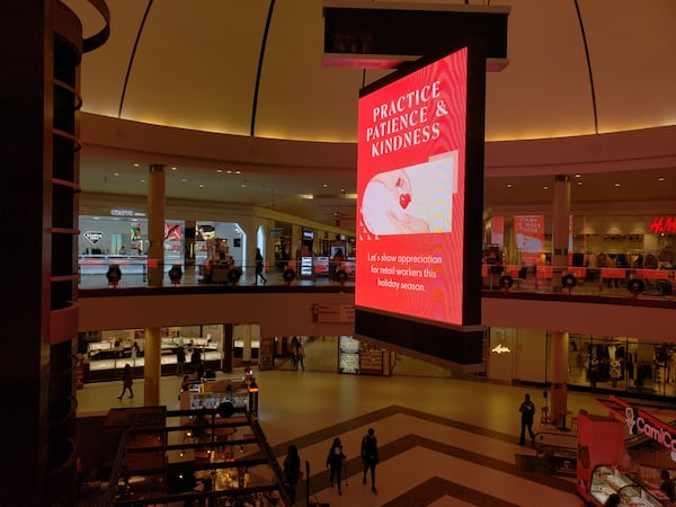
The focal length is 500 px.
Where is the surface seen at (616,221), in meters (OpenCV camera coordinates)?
(11.61, -1.34, 20.80)

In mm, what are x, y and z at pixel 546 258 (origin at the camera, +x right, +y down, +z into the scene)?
(7286, 177, 17406)

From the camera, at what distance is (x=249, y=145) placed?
1559 cm

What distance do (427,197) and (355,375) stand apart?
741 inches

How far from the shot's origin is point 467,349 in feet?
11.6

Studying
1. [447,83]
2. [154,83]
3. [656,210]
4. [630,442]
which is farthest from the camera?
[656,210]

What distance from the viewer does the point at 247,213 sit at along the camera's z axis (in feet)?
85.9

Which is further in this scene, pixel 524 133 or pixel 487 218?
pixel 487 218

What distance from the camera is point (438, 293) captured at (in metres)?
3.80

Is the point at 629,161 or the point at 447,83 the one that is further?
the point at 629,161

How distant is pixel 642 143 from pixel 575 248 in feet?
29.6

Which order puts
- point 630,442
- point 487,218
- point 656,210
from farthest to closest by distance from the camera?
point 487,218 > point 656,210 > point 630,442

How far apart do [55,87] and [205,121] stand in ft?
34.4

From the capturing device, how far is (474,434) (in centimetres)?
1440

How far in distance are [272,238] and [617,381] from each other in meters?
19.3

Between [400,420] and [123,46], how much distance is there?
13660 mm

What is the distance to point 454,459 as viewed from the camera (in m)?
12.5

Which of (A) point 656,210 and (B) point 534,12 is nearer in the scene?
(B) point 534,12

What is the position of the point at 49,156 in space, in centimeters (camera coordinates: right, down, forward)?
(-243, -82, 419)

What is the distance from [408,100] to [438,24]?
3.31 feet

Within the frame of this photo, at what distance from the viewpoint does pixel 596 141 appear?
14.2 meters

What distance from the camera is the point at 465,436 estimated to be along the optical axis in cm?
1416

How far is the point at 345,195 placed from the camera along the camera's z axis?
2083cm
